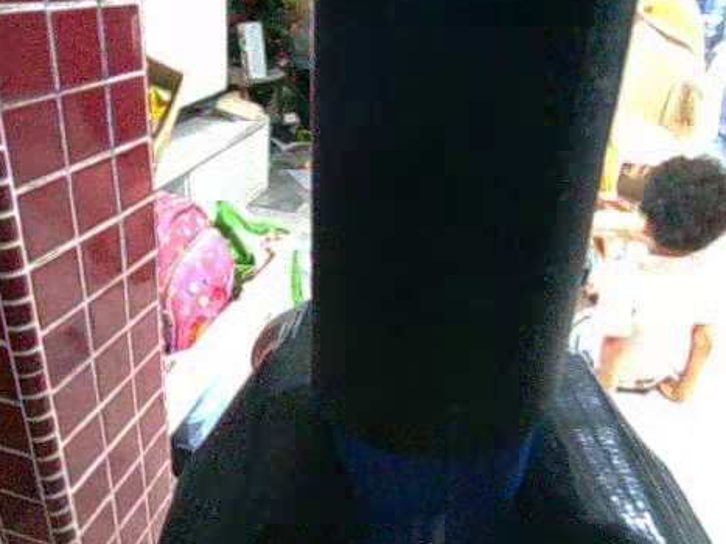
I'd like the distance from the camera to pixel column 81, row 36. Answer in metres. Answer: Approximately 0.385 m
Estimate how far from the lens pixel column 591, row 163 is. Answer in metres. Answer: Approximately 0.061 m
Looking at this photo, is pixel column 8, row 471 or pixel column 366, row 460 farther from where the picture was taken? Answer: Pixel column 8, row 471
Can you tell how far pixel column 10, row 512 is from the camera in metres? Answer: Approximately 0.481 m
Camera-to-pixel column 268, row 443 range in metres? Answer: Approximately 0.060 m
